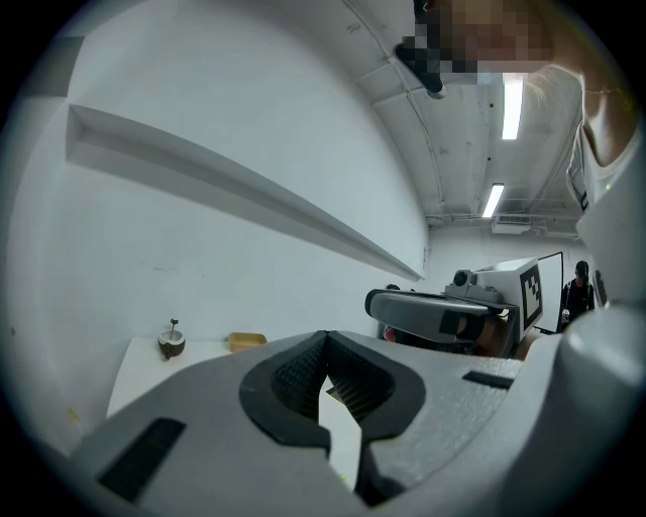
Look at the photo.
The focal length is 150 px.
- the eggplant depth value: No eggplant visible
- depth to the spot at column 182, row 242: 463 mm
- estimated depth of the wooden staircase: Not in frame
